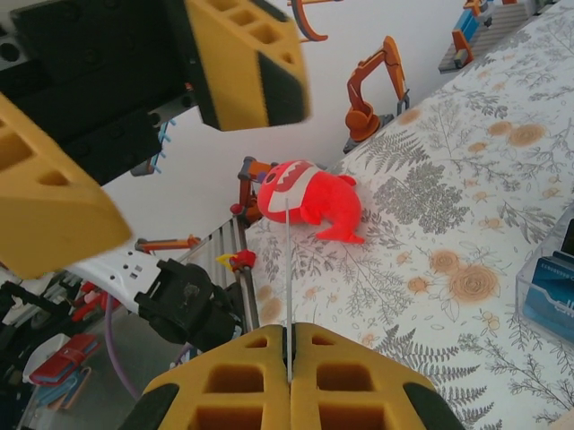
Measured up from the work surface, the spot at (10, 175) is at 333 mm.
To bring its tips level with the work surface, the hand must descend 262 mm.
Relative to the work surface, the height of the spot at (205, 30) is 327 mm.
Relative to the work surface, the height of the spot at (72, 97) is 339 mm.
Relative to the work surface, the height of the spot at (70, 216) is 319 mm.
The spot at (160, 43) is 333 mm above the work surface.
